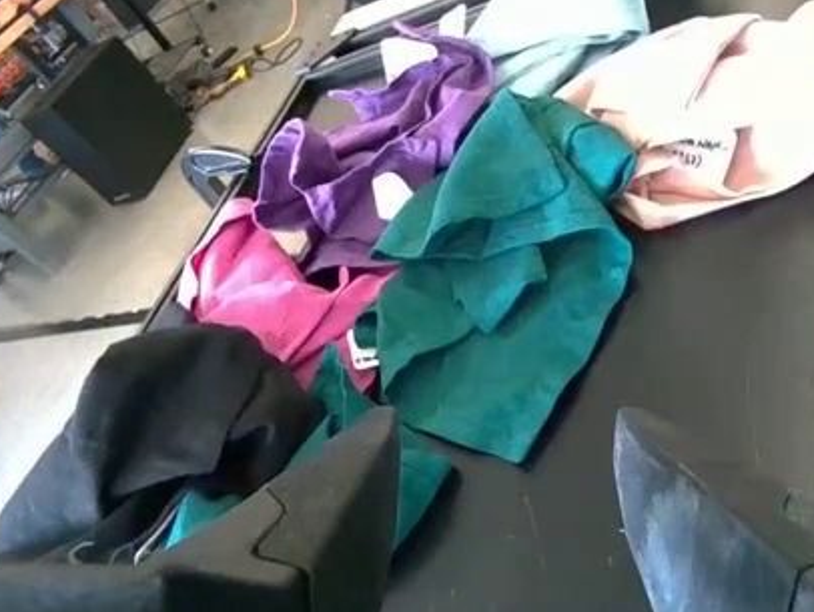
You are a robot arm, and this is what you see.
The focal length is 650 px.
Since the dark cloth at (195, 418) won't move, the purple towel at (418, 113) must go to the left in the image to meet it.
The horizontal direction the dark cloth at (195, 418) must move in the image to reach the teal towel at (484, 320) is right.
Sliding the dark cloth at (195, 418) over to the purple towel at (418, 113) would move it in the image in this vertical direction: up.
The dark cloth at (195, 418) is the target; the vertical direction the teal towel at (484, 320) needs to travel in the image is down.
